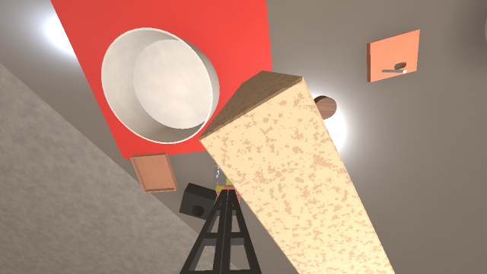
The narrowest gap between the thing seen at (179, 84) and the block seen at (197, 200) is 122 millimetres.
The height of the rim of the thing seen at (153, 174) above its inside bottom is 8 millimetres.
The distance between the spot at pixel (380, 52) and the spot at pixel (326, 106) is 106 millimetres.
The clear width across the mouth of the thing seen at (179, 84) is 152 millimetres.
